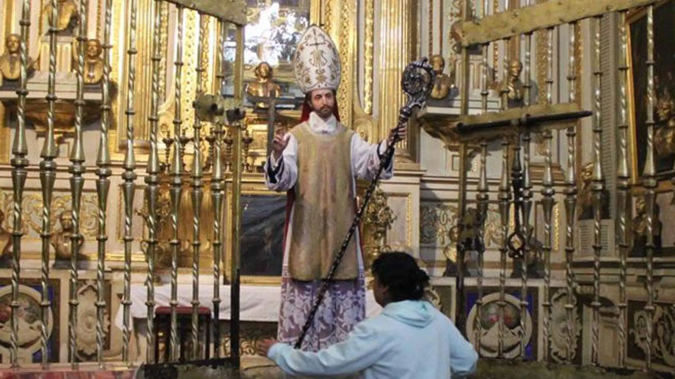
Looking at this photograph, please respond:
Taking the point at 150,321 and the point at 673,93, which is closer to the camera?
the point at 150,321

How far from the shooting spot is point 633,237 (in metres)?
8.50

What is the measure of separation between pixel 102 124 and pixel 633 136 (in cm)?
600

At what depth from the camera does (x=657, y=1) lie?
4.88 meters

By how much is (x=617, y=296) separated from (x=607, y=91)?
235cm

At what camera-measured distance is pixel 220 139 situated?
5059 millimetres

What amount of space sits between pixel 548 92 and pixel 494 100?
4015mm

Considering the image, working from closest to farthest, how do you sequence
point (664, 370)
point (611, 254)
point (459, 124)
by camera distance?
point (459, 124) < point (664, 370) < point (611, 254)

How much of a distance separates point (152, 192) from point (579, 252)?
6.22m

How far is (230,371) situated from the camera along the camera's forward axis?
4.54m

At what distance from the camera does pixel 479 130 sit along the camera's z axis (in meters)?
5.65

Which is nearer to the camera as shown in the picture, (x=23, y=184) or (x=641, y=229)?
(x=23, y=184)

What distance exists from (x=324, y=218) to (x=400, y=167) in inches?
175

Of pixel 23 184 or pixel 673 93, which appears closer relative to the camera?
pixel 23 184

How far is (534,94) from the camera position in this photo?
9.91 m

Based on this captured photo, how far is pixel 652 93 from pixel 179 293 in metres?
4.56

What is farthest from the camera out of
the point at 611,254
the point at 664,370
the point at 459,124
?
the point at 611,254

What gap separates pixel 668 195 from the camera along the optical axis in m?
8.28

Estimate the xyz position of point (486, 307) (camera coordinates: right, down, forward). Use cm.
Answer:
(138, 109, 832)

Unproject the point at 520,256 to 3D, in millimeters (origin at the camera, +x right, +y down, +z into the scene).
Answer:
(1703, 625, 8375)

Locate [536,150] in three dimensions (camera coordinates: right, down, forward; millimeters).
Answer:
(2179, -430, 9875)

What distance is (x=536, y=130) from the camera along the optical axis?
211 inches

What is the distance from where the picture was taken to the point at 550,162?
5.41 meters
